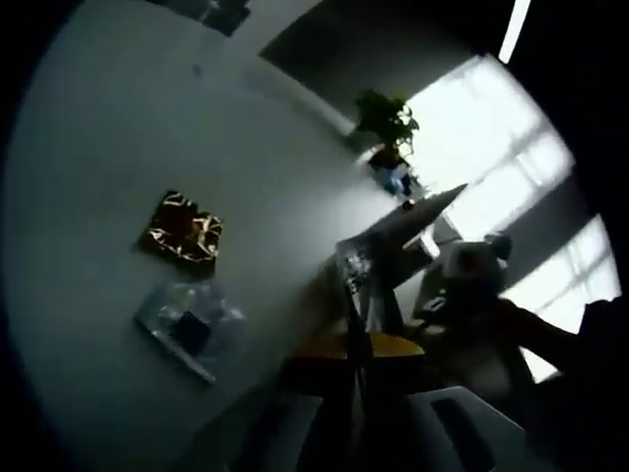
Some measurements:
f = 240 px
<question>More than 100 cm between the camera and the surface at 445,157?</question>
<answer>yes</answer>
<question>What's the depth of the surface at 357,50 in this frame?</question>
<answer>about 205.1 cm</answer>
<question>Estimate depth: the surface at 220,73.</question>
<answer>about 40.5 cm</answer>
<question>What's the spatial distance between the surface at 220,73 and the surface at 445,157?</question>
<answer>about 222.5 cm</answer>
